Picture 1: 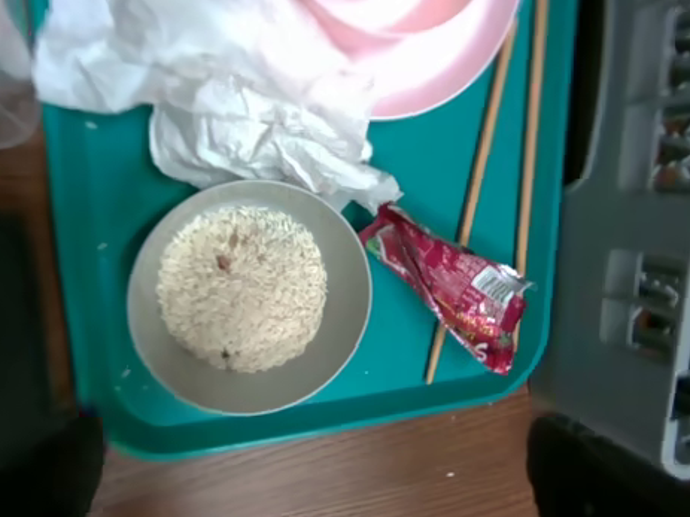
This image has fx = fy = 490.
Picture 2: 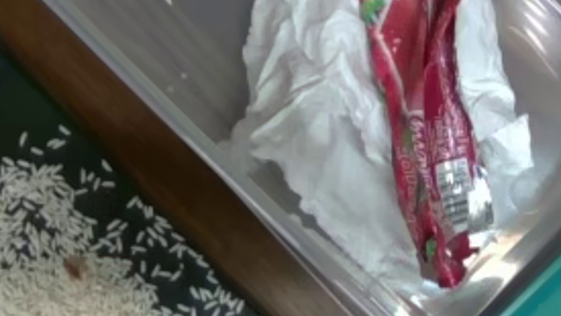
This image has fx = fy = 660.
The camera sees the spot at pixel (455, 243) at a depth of 270 millimeters.
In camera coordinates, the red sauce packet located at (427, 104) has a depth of 267 millimeters.
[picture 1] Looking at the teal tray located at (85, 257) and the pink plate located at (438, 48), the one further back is the pink plate.
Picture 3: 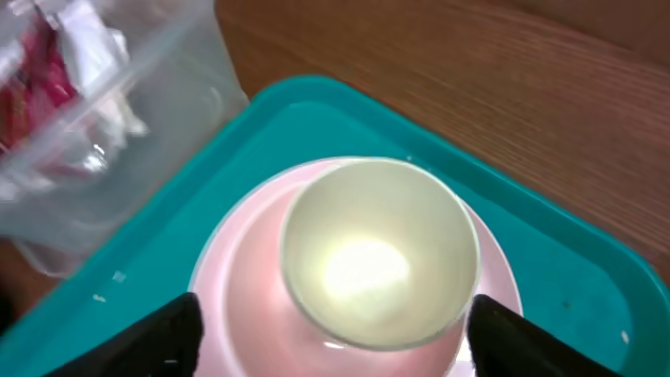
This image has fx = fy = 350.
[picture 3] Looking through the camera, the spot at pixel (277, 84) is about 271 millimeters away.
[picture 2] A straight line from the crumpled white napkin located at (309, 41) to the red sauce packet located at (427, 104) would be 56 millimeters long.
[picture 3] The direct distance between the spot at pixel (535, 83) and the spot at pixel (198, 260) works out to 288 millimeters.
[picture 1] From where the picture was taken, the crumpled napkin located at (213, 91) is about 203 millimeters away.
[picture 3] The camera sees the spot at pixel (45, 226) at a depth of 232 millimeters.
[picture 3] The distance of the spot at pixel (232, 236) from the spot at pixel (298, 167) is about 61 millimeters.
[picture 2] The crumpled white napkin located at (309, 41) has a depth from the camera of 278 millimeters.
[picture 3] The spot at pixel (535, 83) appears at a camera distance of 275 millimeters.
